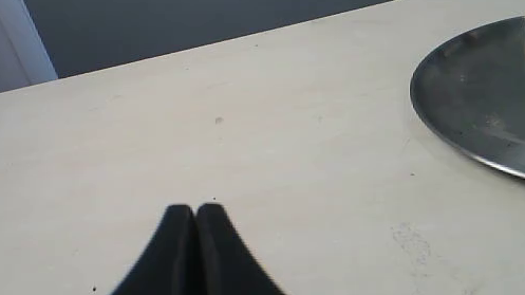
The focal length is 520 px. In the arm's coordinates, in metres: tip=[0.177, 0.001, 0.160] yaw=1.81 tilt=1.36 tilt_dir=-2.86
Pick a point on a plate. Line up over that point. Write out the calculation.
Plate: pixel (475, 102)
Where the gripper would land: below the image
Error right in the image ≈ 0.205 m
Error up in the image ≈ 0.294 m
Image right, in the arm's axes = (cos(yaw), sin(yaw)) = (cos(1.81), sin(1.81)) = (-0.237, 0.972)
Image up, in the arm's axes = (-sin(yaw), cos(yaw)) = (-0.972, -0.237)
Move = error right * image right + error up * image up = 0.205 * (-0.237, 0.972) + 0.294 * (-0.972, -0.237) = (-0.334, 0.130) m
New position = tip + move = (0.177, 0.001) + (-0.334, 0.130) = (-0.157, 0.131) m
Length of the move = sqrt((-0.334)^2 + 0.130^2) = 0.358 m
Lined up to begin with (within 0.02 m)? 0.358 >= 0.02, so no
